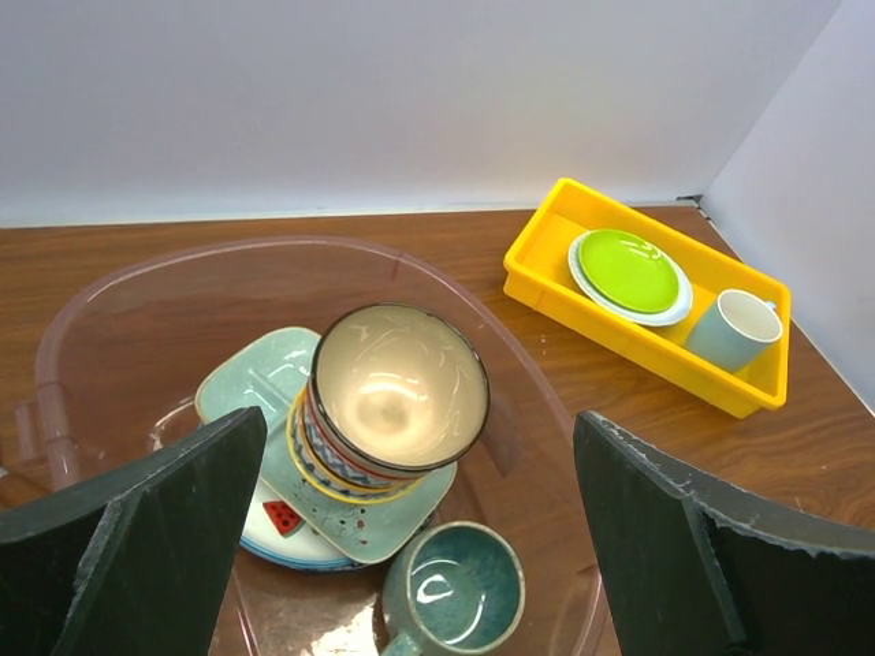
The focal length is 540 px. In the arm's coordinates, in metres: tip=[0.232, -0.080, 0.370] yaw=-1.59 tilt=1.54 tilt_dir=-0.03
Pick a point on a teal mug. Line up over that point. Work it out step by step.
Teal mug: at (454, 591)
Going straight down, the gripper lands at: (339, 650)
Error right in the picture ~ 0.089 m
Error up in the picture ~ 0.042 m
Picture right, in the arm's axes = (cos(yaw), sin(yaw)) = (cos(-1.59), sin(-1.59)) = (-0.019, -1.000)
Picture up, in the arm's axes = (-sin(yaw), cos(yaw)) = (1.000, -0.019)
Move = error right * picture right + error up * picture up = 0.089 * (-0.019, -1.000) + 0.042 * (1.000, -0.019) = (0.040, -0.090) m
Goal = tip + move = (0.232, -0.080) + (0.040, -0.090) = (0.272, -0.170) m
Distance to move = sqrt(0.040**2 + (-0.090)**2) = 0.098 m
Lined up to begin with (within 0.02 m)? 0.098 >= 0.02, so no
